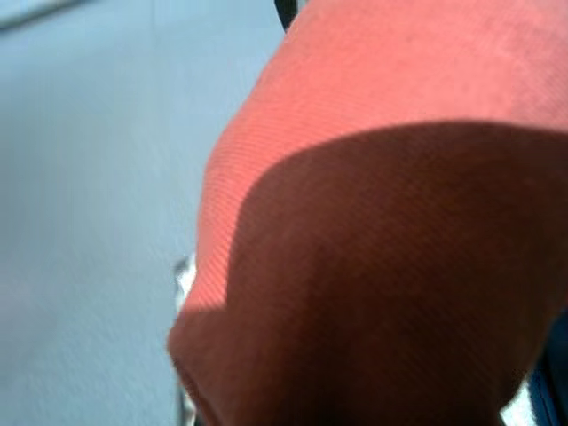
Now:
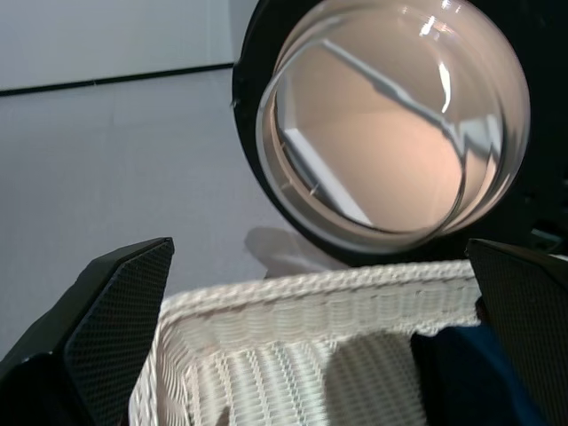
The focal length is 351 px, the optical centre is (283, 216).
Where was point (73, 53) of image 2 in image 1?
out of view
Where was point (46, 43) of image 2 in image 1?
out of view
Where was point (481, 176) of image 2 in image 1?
out of view
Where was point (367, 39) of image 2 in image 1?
out of view
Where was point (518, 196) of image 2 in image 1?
out of view
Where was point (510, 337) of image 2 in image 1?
on the gripper
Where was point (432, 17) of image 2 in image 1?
out of view
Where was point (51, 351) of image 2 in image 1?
on the gripper
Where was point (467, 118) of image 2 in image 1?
out of view
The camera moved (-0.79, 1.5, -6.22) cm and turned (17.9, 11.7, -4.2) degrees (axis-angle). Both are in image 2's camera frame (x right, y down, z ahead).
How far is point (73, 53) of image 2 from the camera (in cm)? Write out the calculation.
Match in image 1: out of view, so can't triangulate
Depth by eye ≈ 134.9 cm
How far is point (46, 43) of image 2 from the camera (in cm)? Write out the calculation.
Match in image 1: out of view, so can't triangulate
Depth by eye ≈ 129.2 cm
